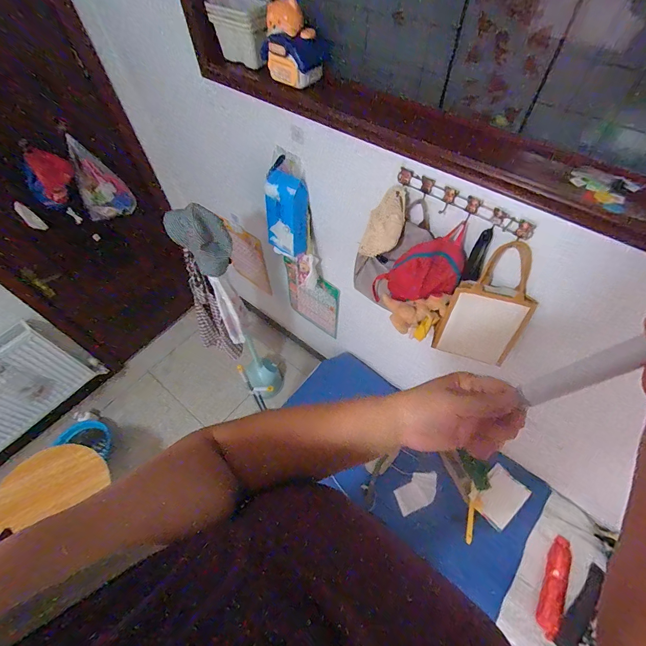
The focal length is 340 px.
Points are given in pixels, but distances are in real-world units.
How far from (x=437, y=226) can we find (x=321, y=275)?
87.4 centimetres

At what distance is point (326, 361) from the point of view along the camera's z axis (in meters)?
2.271

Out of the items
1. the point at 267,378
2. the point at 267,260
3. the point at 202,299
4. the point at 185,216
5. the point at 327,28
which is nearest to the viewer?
the point at 327,28

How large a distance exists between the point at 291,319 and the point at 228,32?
1.661 m

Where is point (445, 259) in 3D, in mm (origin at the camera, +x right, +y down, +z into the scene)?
(404, -210, 1106)

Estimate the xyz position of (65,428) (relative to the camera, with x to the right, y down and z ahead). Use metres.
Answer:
(-1.680, 0.687, 2.183)

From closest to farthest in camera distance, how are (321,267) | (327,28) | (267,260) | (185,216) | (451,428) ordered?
(451,428), (327,28), (185,216), (321,267), (267,260)

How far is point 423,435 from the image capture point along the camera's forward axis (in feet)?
1.104

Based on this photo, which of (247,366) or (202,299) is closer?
(202,299)

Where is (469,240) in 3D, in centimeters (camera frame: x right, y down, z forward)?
(45.4, -25.4, 103.6)

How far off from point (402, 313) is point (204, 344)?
135.5cm

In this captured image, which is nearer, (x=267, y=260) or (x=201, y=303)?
(x=201, y=303)

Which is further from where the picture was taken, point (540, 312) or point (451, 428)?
point (540, 312)

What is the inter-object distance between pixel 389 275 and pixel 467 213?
34.8 cm

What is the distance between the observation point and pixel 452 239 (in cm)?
106.8

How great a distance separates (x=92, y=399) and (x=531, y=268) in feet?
8.584

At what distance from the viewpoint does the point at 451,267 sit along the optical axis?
110.9 centimetres

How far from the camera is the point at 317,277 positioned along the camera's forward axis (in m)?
1.849

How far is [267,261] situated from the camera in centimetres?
222.1

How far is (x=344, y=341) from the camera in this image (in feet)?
7.183

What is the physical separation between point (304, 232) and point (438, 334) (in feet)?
2.527

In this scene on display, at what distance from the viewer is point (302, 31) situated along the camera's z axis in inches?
41.02

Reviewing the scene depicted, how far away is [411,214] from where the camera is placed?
1.119m
